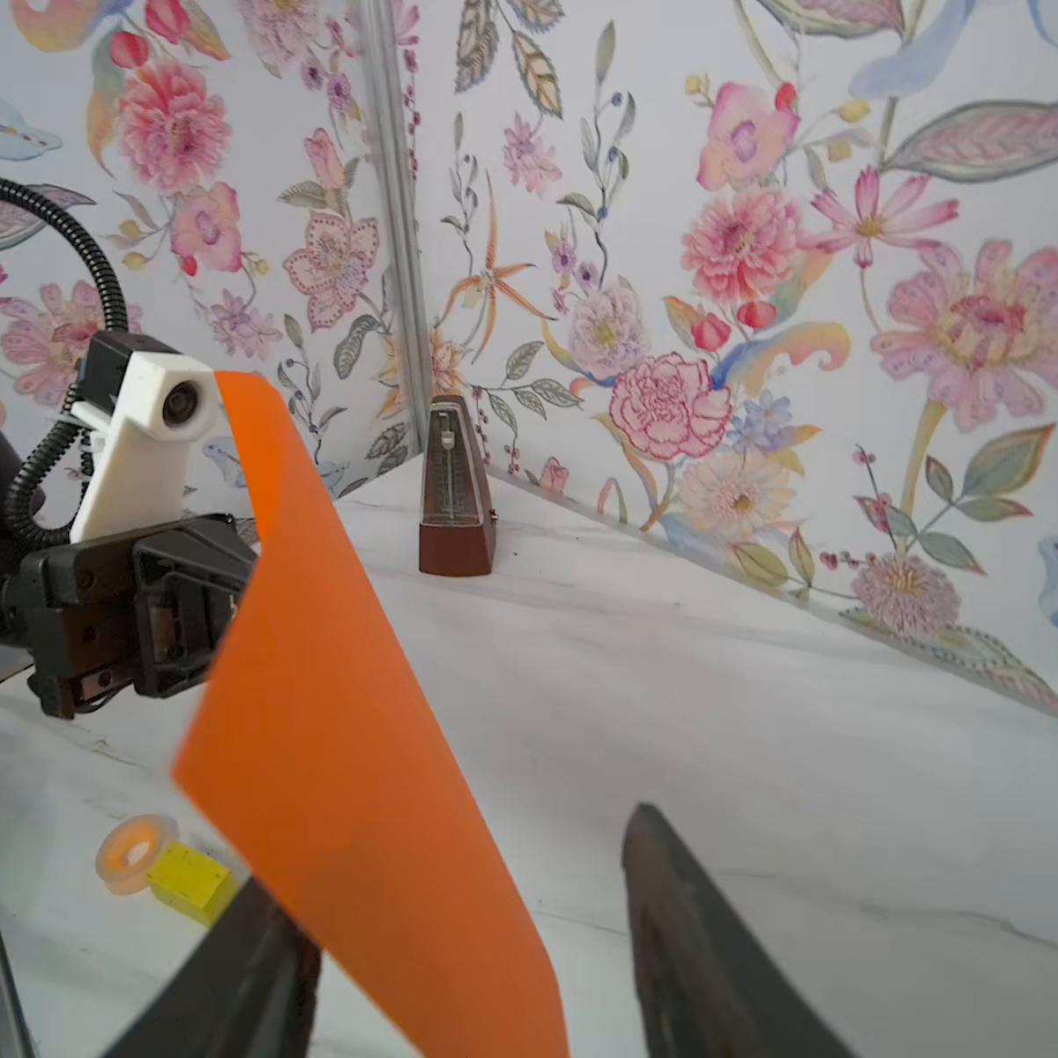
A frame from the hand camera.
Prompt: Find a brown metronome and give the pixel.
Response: (457,495)

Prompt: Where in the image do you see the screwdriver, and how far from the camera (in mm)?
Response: No screwdriver in this image

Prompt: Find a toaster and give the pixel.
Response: Not in the image

